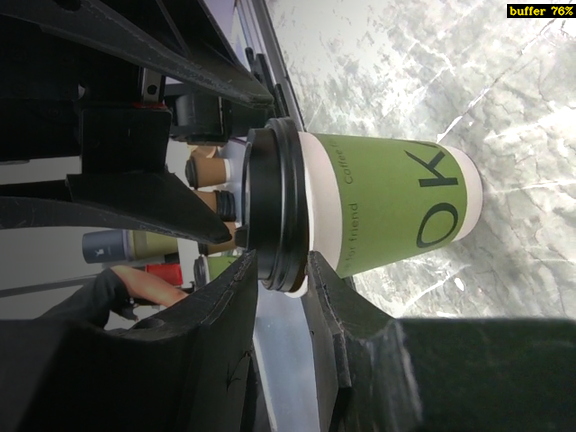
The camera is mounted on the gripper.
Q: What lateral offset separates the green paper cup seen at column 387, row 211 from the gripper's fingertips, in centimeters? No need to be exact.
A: right 5 cm
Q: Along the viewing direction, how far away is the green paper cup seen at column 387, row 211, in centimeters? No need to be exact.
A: approximately 16 cm
